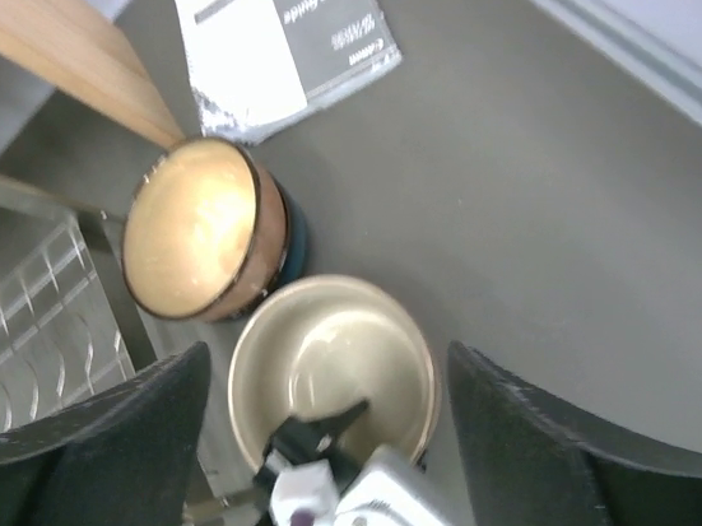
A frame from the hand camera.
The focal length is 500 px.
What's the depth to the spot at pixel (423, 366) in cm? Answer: 33.2 cm
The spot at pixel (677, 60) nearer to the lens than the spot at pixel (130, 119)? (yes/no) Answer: yes
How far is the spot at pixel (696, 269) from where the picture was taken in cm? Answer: 29.9 cm
